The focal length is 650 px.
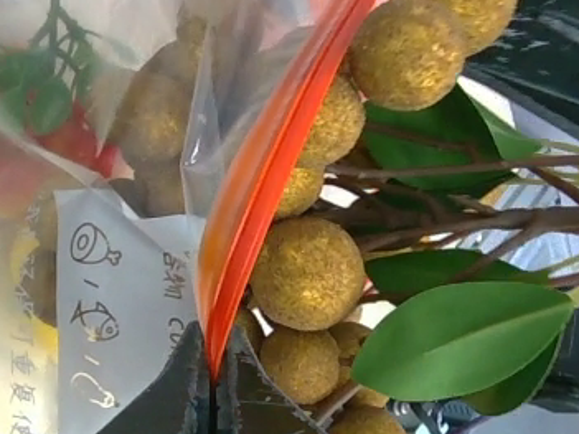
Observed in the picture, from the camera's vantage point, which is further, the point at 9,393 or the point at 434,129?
the point at 9,393

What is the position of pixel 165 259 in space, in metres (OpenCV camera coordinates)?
(-0.028, 0.010, 0.144)

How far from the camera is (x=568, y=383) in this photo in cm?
45.3

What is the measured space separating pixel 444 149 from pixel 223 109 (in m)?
0.057

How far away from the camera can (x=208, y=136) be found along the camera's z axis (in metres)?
0.153

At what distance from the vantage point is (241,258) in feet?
0.405

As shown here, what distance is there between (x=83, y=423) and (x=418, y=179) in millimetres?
102

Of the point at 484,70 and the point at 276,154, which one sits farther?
the point at 484,70

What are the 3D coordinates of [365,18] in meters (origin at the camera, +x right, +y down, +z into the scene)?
(0.015, -0.041, 0.140)

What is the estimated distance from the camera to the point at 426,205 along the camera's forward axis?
0.553 ft

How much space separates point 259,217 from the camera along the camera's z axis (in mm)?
125

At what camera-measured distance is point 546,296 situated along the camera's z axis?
0.154m

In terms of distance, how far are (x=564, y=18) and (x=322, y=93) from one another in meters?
0.085

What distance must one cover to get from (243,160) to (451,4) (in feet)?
0.187

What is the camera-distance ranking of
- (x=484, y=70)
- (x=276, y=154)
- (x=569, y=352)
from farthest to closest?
(x=569, y=352) → (x=484, y=70) → (x=276, y=154)

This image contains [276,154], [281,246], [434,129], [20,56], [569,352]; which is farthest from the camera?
[569,352]

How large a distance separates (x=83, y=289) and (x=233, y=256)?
4.5cm

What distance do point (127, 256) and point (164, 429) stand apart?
68 millimetres

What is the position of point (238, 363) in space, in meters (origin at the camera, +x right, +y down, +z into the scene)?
(-0.009, 0.027, 0.115)

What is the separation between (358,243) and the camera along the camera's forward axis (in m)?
0.170

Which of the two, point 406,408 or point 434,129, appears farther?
point 406,408

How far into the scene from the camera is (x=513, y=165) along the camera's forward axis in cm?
16.0

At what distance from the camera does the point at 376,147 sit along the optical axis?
0.171 m
